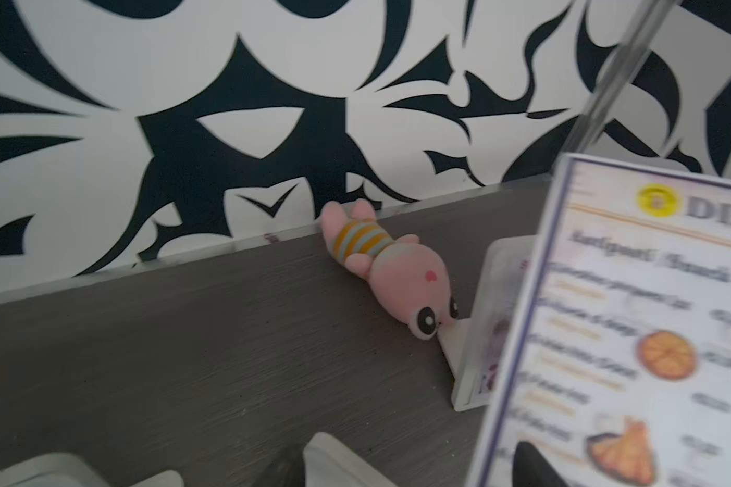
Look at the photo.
Input: Scanning the image left to right, which of the pink plush toy or the DIM SUM INN menu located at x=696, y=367 would the arm reach last?
Output: the DIM SUM INN menu
Input: Which way would a fan aimed from the DIM SUM INN menu at the pink plush toy push the air, right or left as seen by the camera?
Output: left
Input: Which direction should the pink plush toy be pushed, toward the camera or away from the camera, so it ends up the same distance from the lens as the DIM SUM INN menu?
Output: toward the camera
